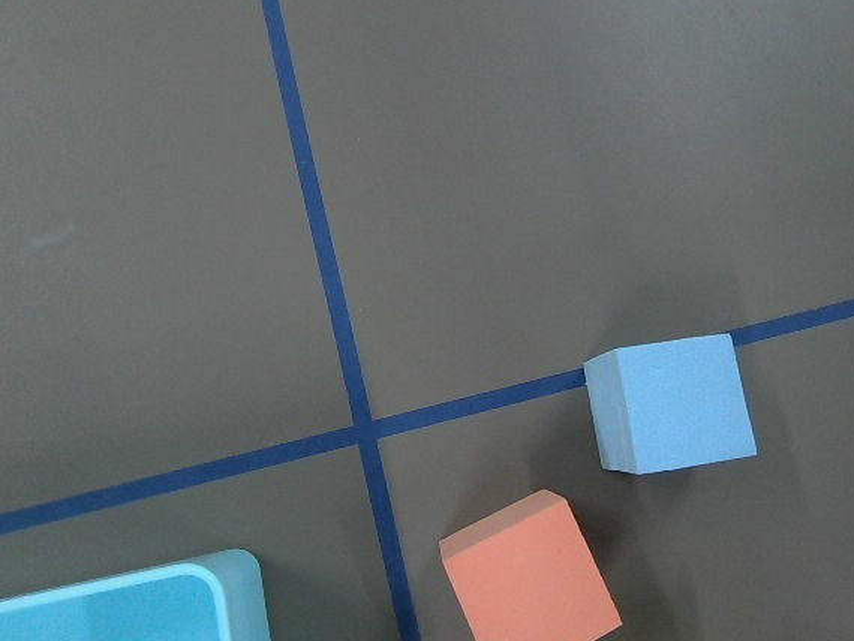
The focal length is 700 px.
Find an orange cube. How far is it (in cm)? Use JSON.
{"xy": [520, 566], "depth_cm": 31.2}
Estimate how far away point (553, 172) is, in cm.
40.9
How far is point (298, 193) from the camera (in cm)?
39.2
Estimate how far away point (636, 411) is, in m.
0.33
